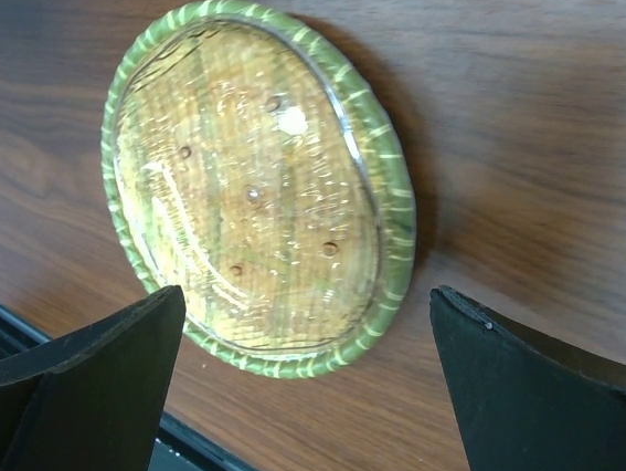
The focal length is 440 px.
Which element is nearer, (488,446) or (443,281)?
(488,446)

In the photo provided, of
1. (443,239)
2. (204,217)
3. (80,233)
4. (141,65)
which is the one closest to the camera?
(443,239)

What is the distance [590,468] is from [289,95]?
0.149m

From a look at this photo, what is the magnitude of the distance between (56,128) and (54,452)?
0.274m

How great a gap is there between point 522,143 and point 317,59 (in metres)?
0.078

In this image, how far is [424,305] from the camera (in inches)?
7.57

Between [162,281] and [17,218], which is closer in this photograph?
[162,281]

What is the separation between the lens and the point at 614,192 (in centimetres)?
14.3

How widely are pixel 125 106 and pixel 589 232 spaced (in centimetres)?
21.0

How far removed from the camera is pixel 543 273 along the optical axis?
16.2cm

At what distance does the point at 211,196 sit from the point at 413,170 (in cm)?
10.2

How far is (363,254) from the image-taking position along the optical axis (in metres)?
0.177

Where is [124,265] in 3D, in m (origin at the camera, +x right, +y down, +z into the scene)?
(-0.132, 0.021, 0.302)

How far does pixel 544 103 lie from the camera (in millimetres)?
145

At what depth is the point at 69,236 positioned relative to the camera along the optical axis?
1.072ft

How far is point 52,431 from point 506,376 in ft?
0.291

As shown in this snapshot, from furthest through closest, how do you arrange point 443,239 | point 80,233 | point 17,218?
1. point 17,218
2. point 80,233
3. point 443,239

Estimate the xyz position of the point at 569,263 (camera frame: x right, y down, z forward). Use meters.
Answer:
(0.093, 0.010, 0.157)

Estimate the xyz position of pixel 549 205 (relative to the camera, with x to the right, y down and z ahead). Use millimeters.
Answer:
(84, -11, 154)

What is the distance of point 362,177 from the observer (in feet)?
0.539

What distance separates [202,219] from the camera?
0.228 m

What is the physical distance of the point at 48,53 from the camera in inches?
10.58

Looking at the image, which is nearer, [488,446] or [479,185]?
[488,446]
